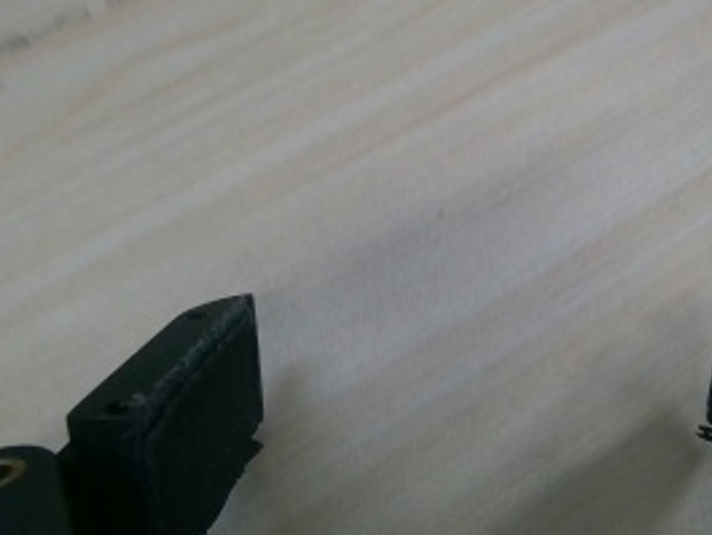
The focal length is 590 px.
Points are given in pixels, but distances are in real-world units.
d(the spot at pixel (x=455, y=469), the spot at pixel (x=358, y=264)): 2 in
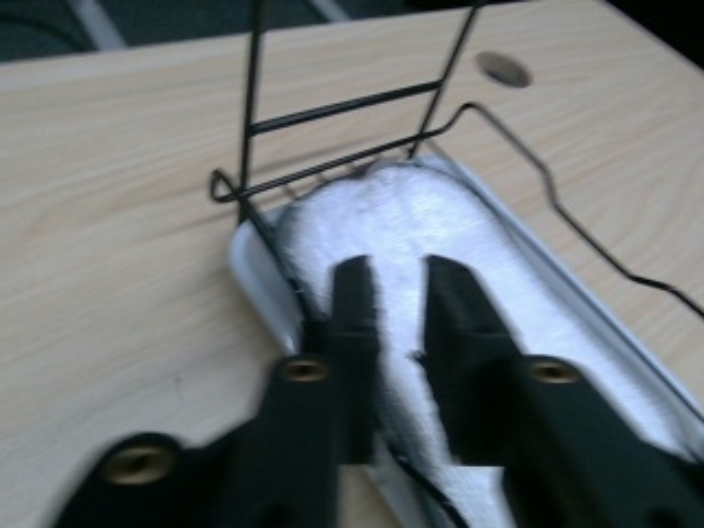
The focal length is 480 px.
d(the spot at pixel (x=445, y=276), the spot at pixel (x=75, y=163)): 8 in
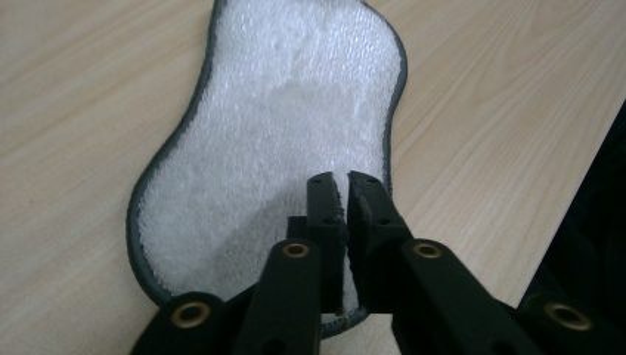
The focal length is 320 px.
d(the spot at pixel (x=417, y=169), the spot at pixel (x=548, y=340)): 4 in
